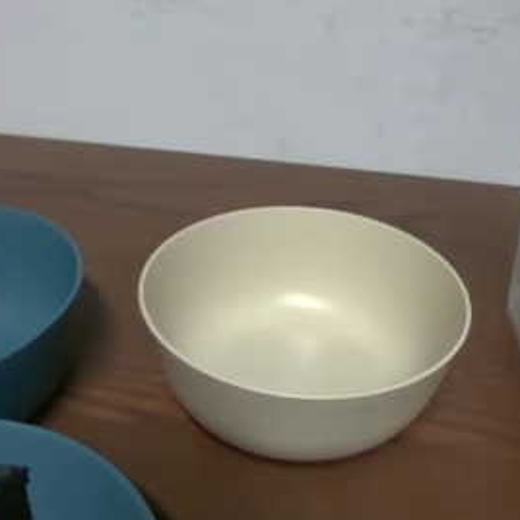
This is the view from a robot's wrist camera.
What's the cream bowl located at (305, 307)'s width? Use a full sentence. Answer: Measured across, the cream bowl located at (305, 307) comes to 15.5 cm.
